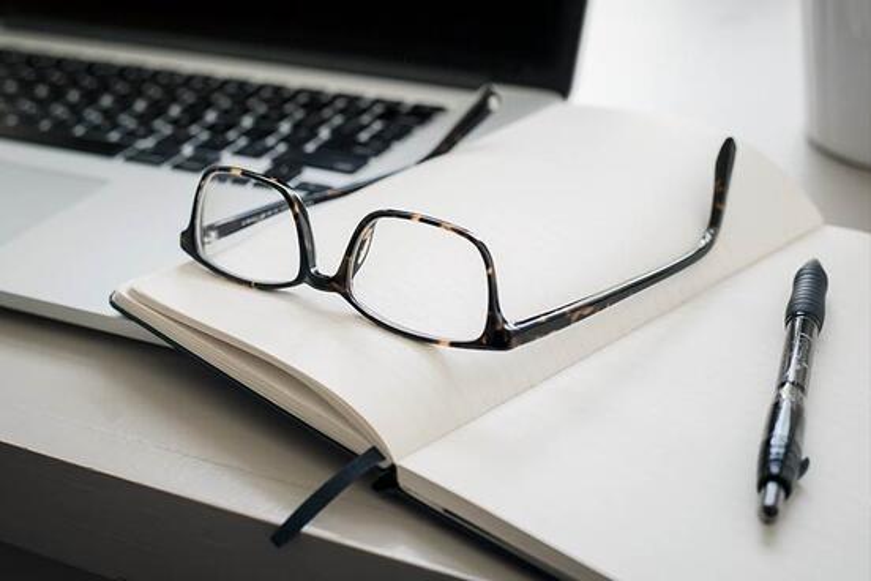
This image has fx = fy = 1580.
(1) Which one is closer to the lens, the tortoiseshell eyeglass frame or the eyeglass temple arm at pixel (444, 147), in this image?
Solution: The tortoiseshell eyeglass frame.
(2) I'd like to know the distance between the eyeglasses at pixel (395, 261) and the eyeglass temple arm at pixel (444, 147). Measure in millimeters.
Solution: 123 millimeters.
